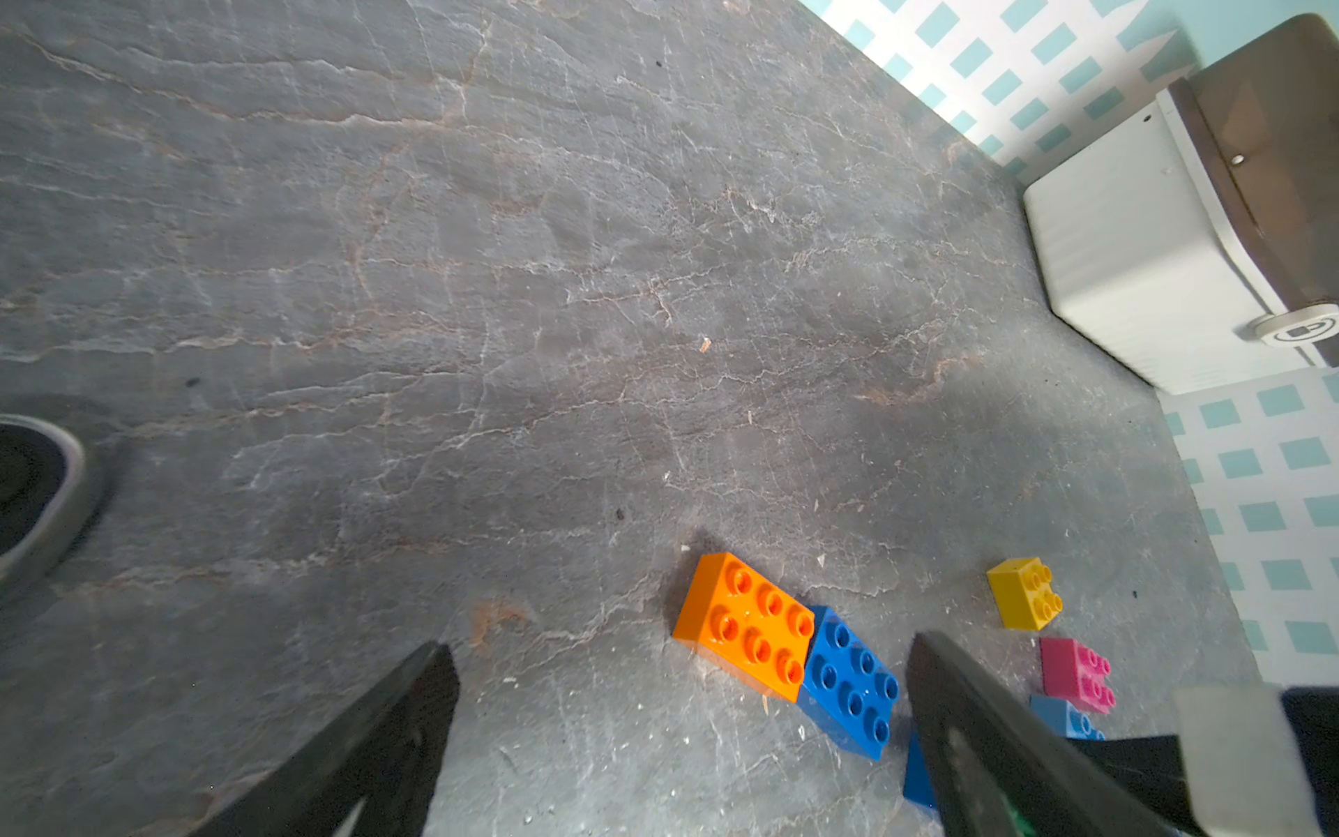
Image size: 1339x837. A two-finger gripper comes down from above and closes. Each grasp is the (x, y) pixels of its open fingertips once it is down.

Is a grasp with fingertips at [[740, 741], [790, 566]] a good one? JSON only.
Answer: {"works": true}

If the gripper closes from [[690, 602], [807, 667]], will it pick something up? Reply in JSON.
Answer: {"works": false, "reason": "too_narrow"}

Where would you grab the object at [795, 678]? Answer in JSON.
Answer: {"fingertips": [[764, 733], [803, 574]]}

